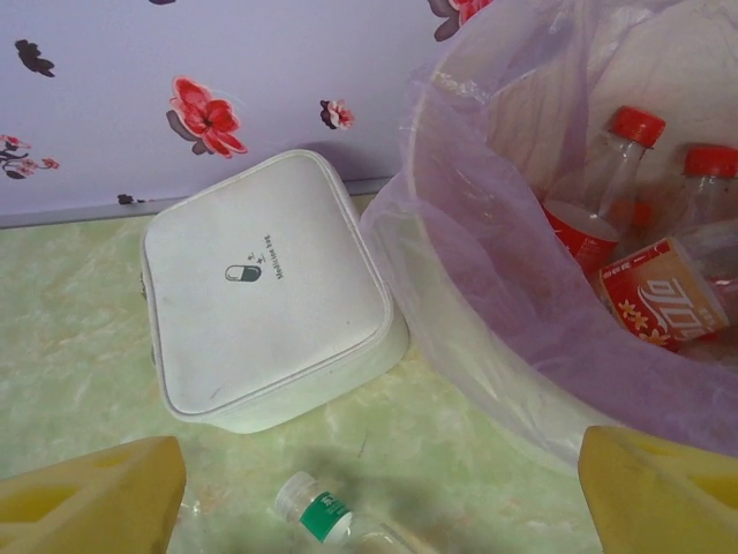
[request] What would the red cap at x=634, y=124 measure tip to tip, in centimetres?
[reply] approximately 3.0 cm
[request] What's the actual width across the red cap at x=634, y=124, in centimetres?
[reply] approximately 1.9 cm
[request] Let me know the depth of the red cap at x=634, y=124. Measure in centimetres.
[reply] approximately 29.9 cm
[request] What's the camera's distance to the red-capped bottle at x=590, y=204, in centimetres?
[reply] approximately 34.1 cm
